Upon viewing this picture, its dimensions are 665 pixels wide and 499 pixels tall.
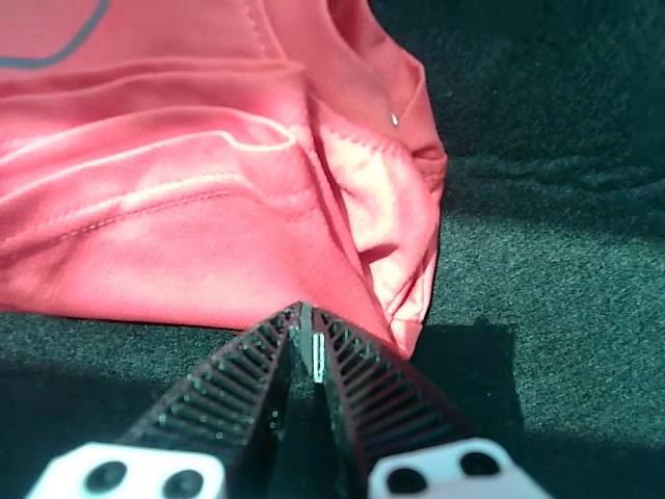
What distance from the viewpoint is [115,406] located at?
0.179m

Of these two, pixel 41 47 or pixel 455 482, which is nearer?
pixel 455 482

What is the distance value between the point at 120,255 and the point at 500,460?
12.1 centimetres

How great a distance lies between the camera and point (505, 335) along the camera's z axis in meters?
0.175

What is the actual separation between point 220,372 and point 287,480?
109 millimetres

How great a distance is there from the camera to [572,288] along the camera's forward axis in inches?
6.74

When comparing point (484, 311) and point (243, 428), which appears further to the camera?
point (484, 311)

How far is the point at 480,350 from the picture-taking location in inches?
6.95

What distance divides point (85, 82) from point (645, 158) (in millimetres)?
179

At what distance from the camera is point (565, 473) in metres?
0.192

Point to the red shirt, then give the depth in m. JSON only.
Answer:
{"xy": [157, 208], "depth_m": 0.145}

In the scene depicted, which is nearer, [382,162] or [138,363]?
[382,162]

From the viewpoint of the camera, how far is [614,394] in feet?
0.602

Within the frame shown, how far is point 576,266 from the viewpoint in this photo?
16.9 centimetres

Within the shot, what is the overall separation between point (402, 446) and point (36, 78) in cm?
14.0

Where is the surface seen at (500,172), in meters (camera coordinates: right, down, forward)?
(0.058, -0.024, 0.159)

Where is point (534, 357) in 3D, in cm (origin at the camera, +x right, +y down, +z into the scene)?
(7.8, 4.3, 17.8)

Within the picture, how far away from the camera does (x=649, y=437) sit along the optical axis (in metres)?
0.189
